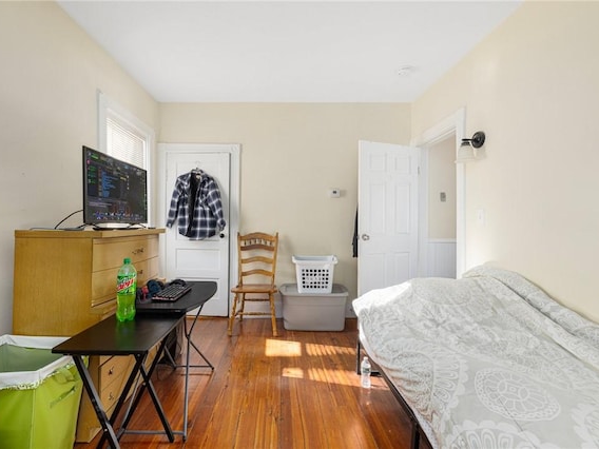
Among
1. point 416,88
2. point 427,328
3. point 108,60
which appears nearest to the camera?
point 427,328

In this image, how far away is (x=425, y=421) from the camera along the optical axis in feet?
3.71

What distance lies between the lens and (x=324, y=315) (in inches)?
122

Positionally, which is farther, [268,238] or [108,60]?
[268,238]

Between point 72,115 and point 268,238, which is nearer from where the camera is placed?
point 72,115

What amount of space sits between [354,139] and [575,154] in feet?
7.13

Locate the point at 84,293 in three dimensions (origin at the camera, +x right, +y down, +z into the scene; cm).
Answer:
(-108, 35, 147)

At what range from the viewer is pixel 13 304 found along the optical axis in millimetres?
1503

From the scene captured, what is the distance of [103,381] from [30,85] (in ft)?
5.51

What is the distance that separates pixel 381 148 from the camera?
3.17 metres

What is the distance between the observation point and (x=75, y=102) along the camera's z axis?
6.63ft

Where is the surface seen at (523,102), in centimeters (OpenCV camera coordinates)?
(138, -75, 190)

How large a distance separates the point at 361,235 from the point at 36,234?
8.28 feet

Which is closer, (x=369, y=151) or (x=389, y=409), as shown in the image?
(x=389, y=409)

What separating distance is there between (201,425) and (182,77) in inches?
112

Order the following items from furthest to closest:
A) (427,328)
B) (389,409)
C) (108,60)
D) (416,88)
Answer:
(416,88) → (108,60) → (389,409) → (427,328)

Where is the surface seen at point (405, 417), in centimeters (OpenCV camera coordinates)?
(61, 112, 176)

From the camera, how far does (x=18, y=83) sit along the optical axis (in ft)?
5.17

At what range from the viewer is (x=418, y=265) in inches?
130

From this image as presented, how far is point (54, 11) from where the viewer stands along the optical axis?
1827 millimetres

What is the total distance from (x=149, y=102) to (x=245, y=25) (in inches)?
64.6

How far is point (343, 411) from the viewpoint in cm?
178

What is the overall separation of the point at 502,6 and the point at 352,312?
290cm
